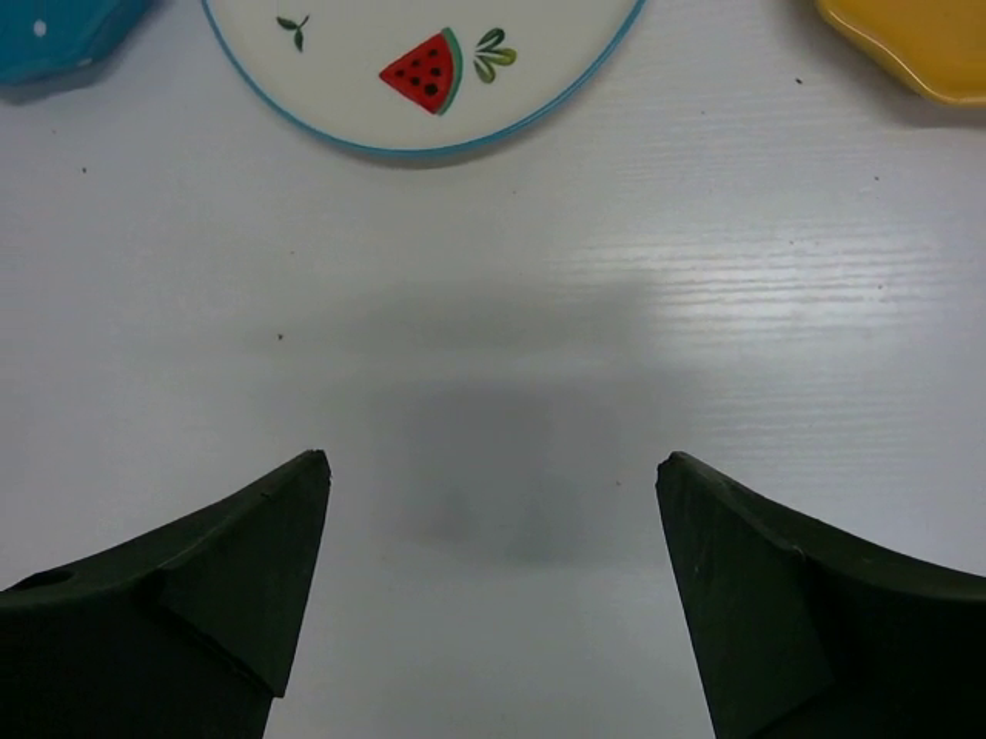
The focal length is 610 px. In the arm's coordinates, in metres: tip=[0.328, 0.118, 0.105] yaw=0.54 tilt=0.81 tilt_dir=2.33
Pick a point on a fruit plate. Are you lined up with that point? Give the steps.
Fruit plate: pixel (378, 76)
Going straight down, the gripper lands at: (556, 405)
Error right in the picture ≈ -0.078 m
Error up in the picture ≈ 0.145 m
Picture right, in the arm's axes = (cos(yaw), sin(yaw)) = (cos(0.54), sin(0.54)) = (0.858, 0.514)
Picture up, in the arm's axes = (-sin(yaw), cos(yaw)) = (-0.514, 0.858)
Move = error right × picture right + error up × picture up = -0.078 × (0.858, 0.514) + 0.145 × (-0.514, 0.858) = (-0.141, 0.084) m
Goal = tip + move = (0.328, 0.118) + (-0.141, 0.084) = (0.187, 0.202) m
Distance to move = √((-0.141)² + 0.084²) = 0.164 m
Lined up (within 0.02 m)? 0.164 ≥ 0.02, so no
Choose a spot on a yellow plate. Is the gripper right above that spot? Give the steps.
Yellow plate: pixel (929, 42)
Going straight down, the gripper lands at: (556, 405)
Error right in the picture ≈ 0.136 m
Error up in the picture ≈ 0.136 m
Picture right, in the arm's axes = (cos(yaw), sin(yaw)) = (cos(0.54), sin(0.54)) = (0.858, 0.514)
Picture up, in the arm's axes = (-sin(yaw), cos(yaw)) = (-0.514, 0.858)
Move = error right × picture right + error up × picture up = 0.136 × (0.858, 0.514) + 0.136 × (-0.514, 0.858) = (0.047, 0.187) m
Goal = tip + move = (0.328, 0.118) + (0.047, 0.187) = (0.375, 0.305) m
Distance to move = √(0.047² + 0.187²) = 0.193 m
Lined up (within 0.02 m)? 0.193 ≥ 0.02, so no
